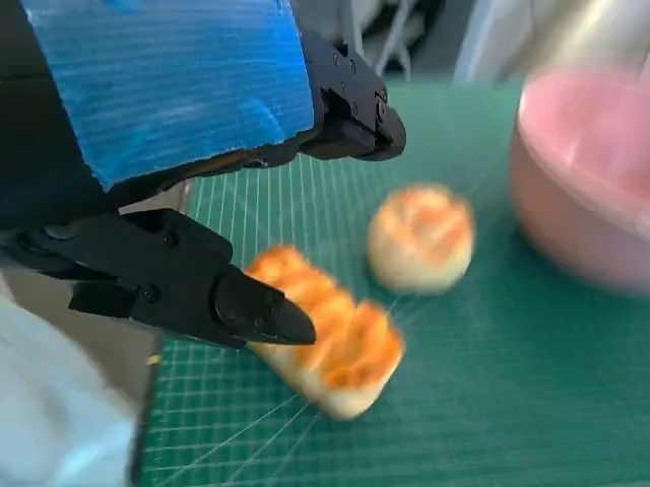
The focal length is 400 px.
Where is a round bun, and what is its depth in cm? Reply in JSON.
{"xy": [420, 238], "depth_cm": 26.5}
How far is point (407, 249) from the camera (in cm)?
26.3
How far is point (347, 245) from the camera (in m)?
0.310
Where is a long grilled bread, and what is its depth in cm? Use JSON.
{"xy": [325, 343], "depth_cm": 19.9}
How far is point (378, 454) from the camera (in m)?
0.218
